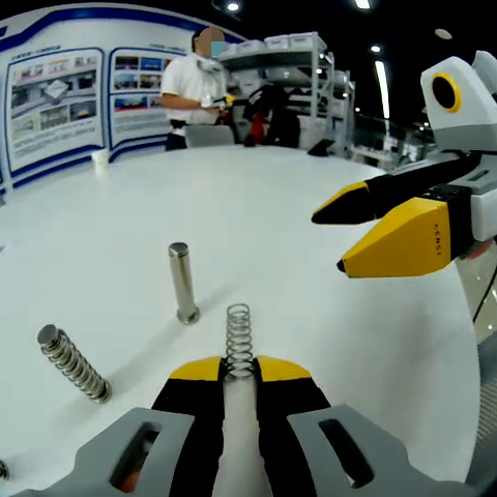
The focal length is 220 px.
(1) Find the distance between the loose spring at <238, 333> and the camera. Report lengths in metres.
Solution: 0.136 metres
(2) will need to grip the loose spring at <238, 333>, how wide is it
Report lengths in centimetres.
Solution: 1.6 centimetres
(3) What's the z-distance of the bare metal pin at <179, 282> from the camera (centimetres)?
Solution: 12.9 centimetres
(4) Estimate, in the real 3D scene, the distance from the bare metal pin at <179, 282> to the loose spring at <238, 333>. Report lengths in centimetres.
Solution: 5.1 centimetres
